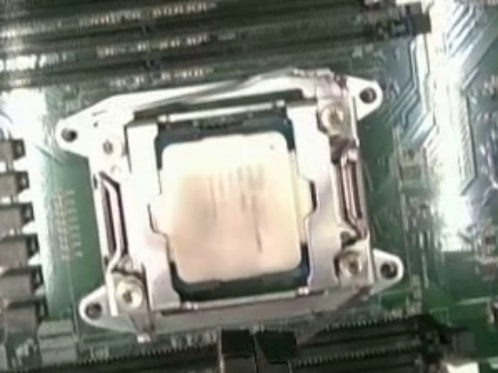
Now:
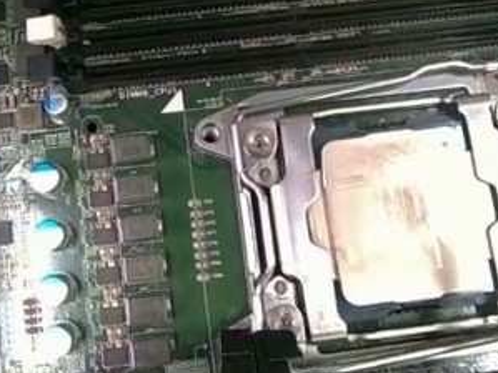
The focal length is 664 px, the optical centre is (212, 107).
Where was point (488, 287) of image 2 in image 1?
[300, 266]
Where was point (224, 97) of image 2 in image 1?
[82, 100]
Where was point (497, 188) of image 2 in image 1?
[315, 184]
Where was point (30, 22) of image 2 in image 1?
out of view
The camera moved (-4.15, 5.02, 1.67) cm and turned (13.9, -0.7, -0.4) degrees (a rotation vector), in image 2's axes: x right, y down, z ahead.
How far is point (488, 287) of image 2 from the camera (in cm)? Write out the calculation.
Same point in image 1: (300, 266)
Lens distortion: small
Without the rotation = (300, 266) rotated by (-13.9, 0.7, 0.4) degrees = (315, 452)
Disparity in x = 315 − 488 = -173 px
Pixels from centre = 315 − 212 = 103 px
Depth = (focal length × move right − pixels from centre × move ahead) ÷ disparity = (664 × (-4.15) − 103 × 1.67) ÷ (-173) = (-2755.6 − 172.01) ÷ (-173) = -2927.61 ÷ (-173) = 16.9 cm
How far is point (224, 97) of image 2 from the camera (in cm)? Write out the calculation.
Same point in image 1: (82, 100)
Lens distortion: small
Without the rotation = (82, 100) rotated by (-13.9, 0.7, 0.4) degrees = (86, 263)
Disparity in y = 263 − 97 = 166 px
Pixels from centre = 263 − 107 = 156 px
Depth = (focal length × move down − pixels from centre × move ahead) ÷ disparity = (664 × 5.02 − 156 × 1.67) ÷ 166 = (3333.28 − 260.52) ÷ 166 = 3072.76 ÷ 166 = 18.5 cm
